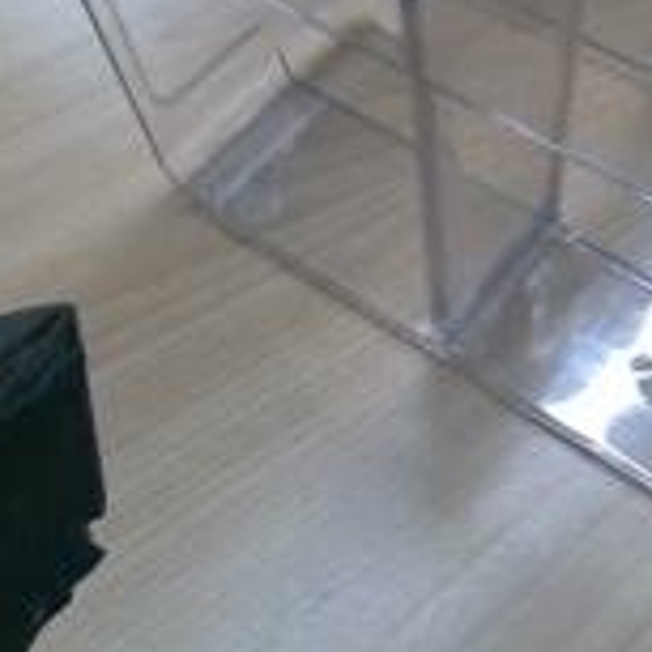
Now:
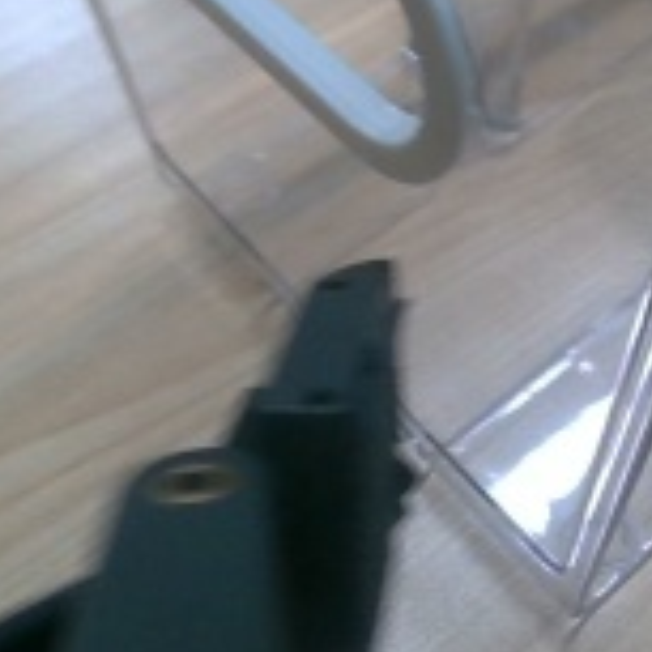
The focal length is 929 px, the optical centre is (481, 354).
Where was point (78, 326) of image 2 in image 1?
[48, 229]
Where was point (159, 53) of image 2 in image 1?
out of view
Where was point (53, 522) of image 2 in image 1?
hidden
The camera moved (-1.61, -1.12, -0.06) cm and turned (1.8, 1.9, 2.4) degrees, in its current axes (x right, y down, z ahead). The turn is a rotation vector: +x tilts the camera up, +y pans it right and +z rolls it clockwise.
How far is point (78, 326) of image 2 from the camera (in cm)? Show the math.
In image 1: (48, 229)
Lens distortion: small
With the camera's turn undone = (48, 229) rotated by (-1.8, -1.9, -2.4) degrees = (7, 276)
Shift in x = 7 - 78 = -71 px
Pixels from centre = 7 - 481 = -474 px
Depth = (focal length × move right - pixels from centre × move ahead) / shift = (929 × (-1.61) - (-474) × (-0.06)) / (-71) = (-1495.69 - 28.44) / (-71) = -1524.13 / (-71) = 21.5 cm
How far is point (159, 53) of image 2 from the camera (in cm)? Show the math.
In image 1: out of view, so can't triangulate
Estimated depth ≈ 25.7 cm
